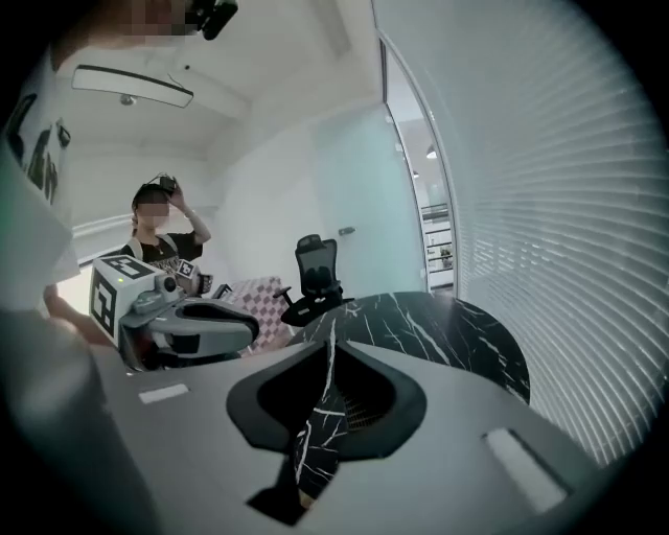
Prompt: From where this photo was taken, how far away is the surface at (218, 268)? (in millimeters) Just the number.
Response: 2530

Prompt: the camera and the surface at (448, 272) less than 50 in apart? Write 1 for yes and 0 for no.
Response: 0

